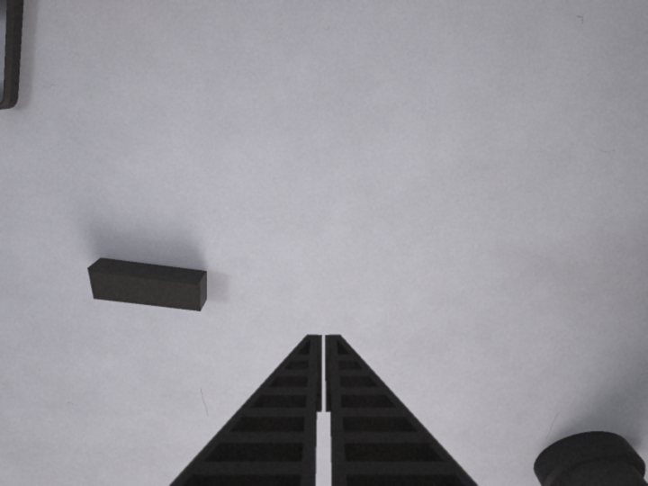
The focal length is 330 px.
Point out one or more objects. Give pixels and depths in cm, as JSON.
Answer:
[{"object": "block", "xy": [148, 284], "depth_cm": 20.9}]

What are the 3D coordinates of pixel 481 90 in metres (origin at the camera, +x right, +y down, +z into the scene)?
(0.085, -0.082, 0.175)

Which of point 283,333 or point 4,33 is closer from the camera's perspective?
point 4,33

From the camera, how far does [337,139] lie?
0.610 feet

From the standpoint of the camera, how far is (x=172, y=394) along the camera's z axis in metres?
0.278

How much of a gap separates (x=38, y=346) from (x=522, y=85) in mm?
375

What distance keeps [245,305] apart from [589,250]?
9.41 inches

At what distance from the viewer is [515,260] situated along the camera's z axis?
22.1 cm

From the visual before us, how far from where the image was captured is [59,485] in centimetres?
33.7

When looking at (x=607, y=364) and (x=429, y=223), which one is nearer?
(x=429, y=223)

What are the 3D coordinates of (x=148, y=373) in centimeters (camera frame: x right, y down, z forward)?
(-14.4, 10.7, 26.7)

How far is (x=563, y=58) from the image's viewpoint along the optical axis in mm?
168

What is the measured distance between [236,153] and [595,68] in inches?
7.77

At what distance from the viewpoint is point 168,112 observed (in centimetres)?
17.9

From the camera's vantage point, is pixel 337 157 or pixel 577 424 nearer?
pixel 337 157

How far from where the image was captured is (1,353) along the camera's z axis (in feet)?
0.842

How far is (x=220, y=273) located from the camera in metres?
0.225

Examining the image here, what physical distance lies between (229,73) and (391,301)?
0.176 m
